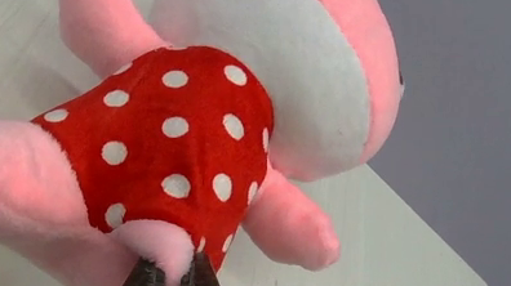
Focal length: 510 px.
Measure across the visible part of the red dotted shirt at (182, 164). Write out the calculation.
Actual size: about 6.6 cm
Edge pixels: (124, 67), (229, 243)
Size in pixels = sqrt((229 - 124)^2 + (243 - 67)^2) = 205 px
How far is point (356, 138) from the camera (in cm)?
17.7
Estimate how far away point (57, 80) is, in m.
0.219
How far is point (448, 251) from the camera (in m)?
0.438
